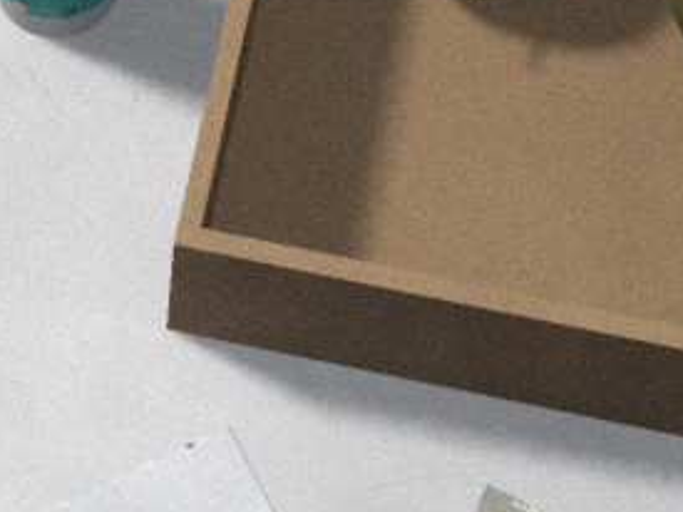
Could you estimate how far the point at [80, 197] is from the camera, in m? 0.843 m.
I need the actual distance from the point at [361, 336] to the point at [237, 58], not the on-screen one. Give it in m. 0.099 m.
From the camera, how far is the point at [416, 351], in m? 0.804 m.
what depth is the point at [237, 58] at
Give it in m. 0.785 m.
